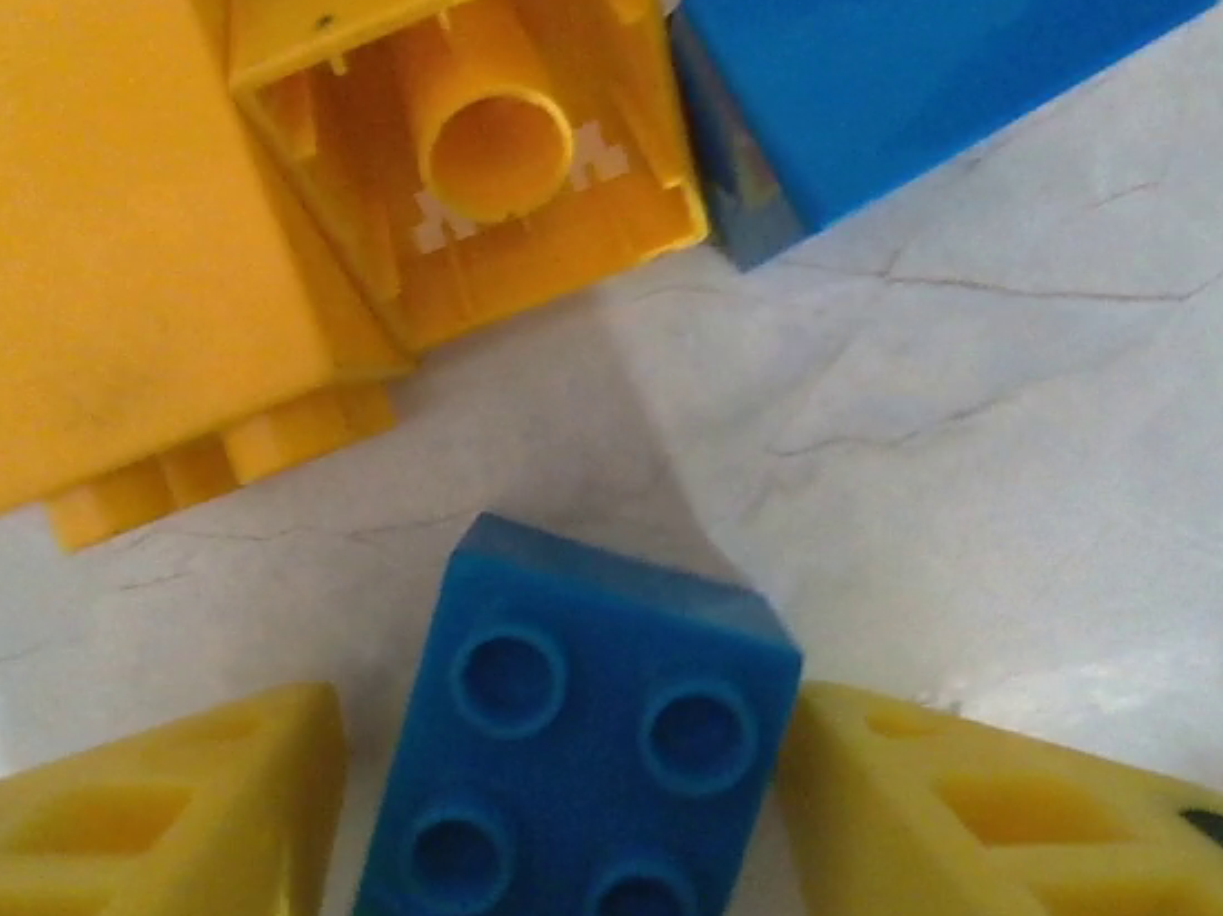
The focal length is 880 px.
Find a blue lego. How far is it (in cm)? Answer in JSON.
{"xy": [601, 705], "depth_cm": 7.3}
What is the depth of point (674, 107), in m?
0.07
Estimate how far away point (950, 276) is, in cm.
9.0
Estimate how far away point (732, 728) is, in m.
0.07
